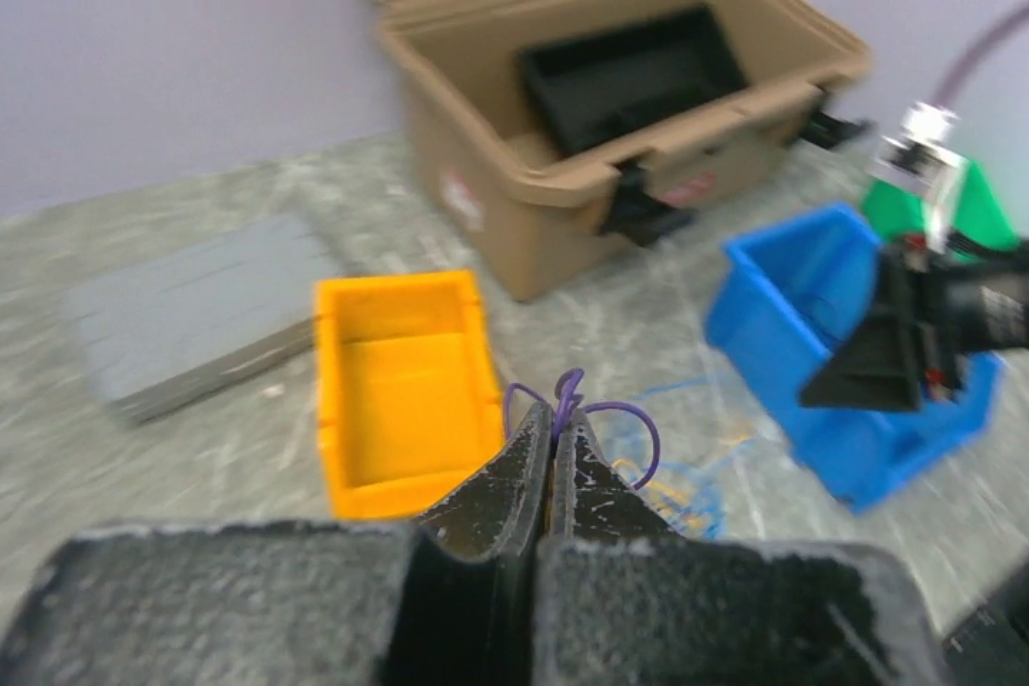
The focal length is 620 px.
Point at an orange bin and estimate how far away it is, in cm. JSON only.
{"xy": [409, 432], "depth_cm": 49.9}
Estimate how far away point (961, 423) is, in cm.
54.1
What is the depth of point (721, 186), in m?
0.677
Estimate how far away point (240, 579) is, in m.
0.032
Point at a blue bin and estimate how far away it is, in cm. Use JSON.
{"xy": [772, 339], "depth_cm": 52.7}
